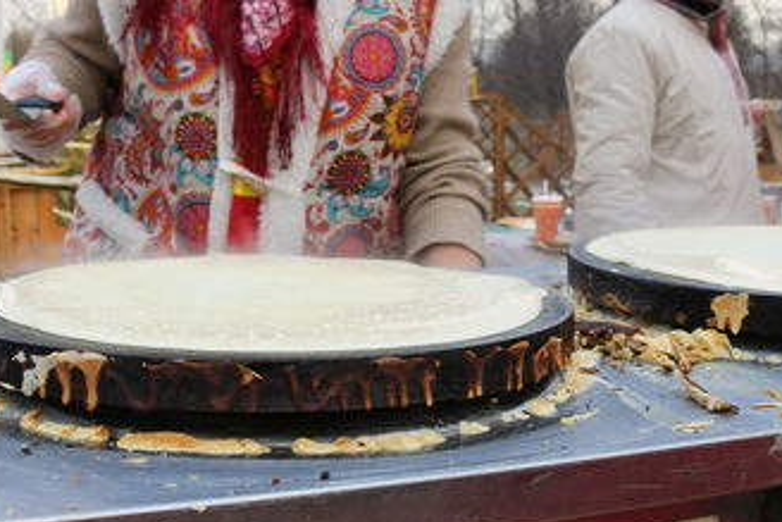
Question: Does the camera see the beige knit sleeve near <444, 163> from a shorter distance than the large thin crepe near <265, 303>?
Answer: no

Question: Say how much deeper the spot at pixel <77, 36> sits than the spot at pixel <149, 365>.
Answer: around 0.67 metres

Question: Estimate the distance from the camera to the round metal griddle near <246, 373>.
Answer: around 1.12 metres

Question: how far away is the spot at pixel <246, 389> from the large thin crepe near <265, 303>
Answer: around 0.15 metres

Question: The spot at pixel <246, 389> vs the spot at pixel <320, 184>: is the first one nearer the camera?
Answer: yes

Question: From the round metal griddle near <246, 373>, how far is the beige knit sleeve near <444, 163>?
Answer: around 0.76 metres

